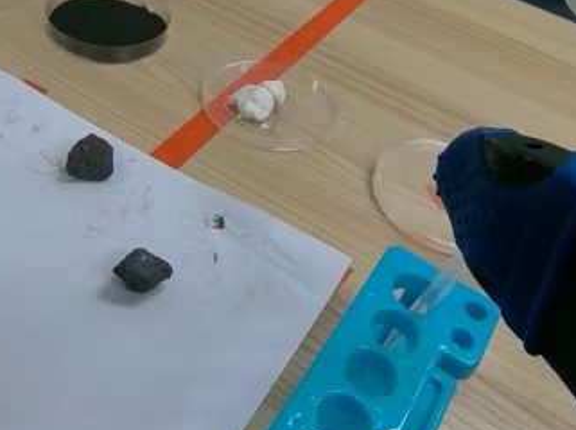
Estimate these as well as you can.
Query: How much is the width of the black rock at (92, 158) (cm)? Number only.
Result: 2.4
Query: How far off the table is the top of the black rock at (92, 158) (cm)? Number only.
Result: 1.7
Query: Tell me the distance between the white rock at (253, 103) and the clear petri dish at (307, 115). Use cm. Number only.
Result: 4.0
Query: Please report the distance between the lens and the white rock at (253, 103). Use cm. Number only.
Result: 44.7
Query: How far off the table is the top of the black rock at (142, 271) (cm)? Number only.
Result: 1.8
